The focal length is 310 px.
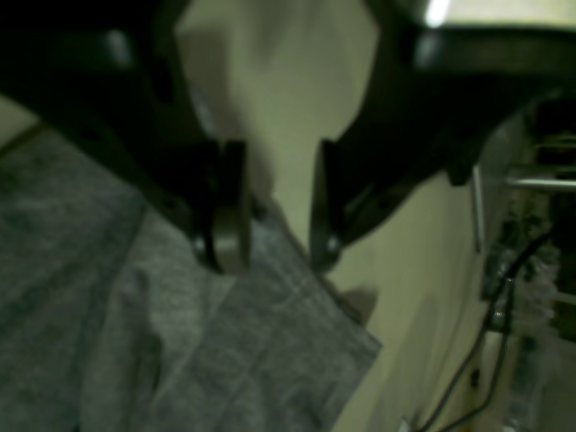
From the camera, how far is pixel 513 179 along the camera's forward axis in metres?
0.541

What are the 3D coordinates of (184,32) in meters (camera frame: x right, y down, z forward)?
(-0.055, -0.097, 0.166)

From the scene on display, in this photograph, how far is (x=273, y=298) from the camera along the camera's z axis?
0.750 ft

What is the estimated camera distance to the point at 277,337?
235 mm

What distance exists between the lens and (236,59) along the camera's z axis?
19.0 cm

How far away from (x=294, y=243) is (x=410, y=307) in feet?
0.778

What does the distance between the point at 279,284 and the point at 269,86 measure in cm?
14.3

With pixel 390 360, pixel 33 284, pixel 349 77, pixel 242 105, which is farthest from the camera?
pixel 390 360

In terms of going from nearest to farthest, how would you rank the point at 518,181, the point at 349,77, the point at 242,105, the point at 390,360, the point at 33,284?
the point at 33,284, the point at 242,105, the point at 349,77, the point at 390,360, the point at 518,181

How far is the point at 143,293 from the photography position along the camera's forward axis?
0.156m

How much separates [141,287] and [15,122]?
8.6 centimetres

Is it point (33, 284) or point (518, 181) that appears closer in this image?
point (33, 284)

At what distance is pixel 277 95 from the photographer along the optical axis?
0.216 metres

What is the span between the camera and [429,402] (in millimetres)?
477

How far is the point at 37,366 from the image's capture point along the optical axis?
0.133 metres

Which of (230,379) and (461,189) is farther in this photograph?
(461,189)

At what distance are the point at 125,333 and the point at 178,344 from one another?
0.101 ft

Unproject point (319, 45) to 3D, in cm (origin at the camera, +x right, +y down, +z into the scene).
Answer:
(2.4, -13.0, 24.0)

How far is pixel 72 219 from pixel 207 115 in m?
0.088

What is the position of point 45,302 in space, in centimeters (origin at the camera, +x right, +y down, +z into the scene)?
(-10.2, 3.6, 13.2)

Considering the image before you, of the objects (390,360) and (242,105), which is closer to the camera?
(242,105)

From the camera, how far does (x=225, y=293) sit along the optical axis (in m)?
0.197

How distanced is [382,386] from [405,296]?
10.4cm
